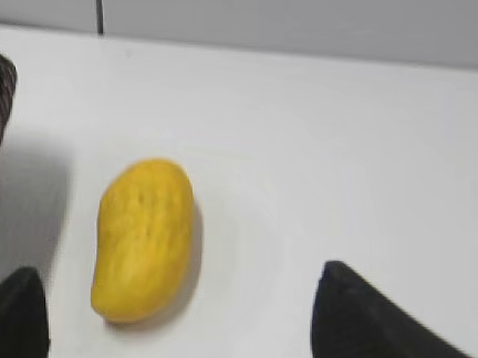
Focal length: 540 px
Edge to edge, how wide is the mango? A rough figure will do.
6 cm

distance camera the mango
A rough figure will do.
32 cm

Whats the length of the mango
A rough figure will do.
11 cm

